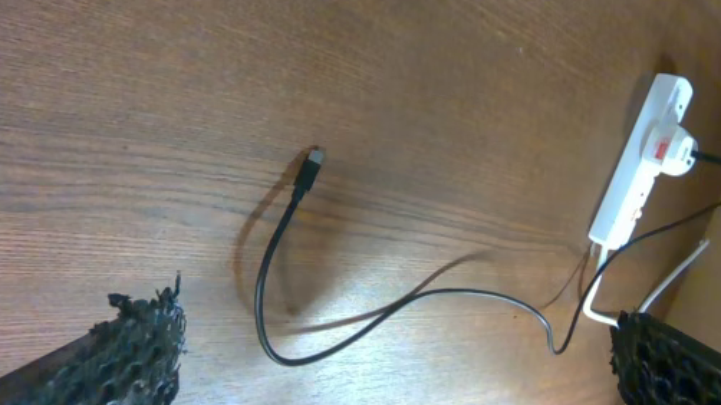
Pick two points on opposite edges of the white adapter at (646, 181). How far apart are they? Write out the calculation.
True span ≈ 20.1 cm
Edge pixels: (618, 247), (689, 85)
Apparent span = √((689 − 618)² + (247 − 85)²) = 177 px
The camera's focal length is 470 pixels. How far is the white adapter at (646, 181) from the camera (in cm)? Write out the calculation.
Depth = focal length × true span ÷ apparent span = 470 × 20.1 ÷ 177 = 53.4 cm
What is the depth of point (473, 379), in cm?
49.5
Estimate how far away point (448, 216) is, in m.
0.384
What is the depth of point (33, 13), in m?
0.189
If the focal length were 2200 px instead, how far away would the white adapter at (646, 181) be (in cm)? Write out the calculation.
Depth = focal length × true span ÷ apparent span = 2200 × 20.1 ÷ 177 = 249.8 cm
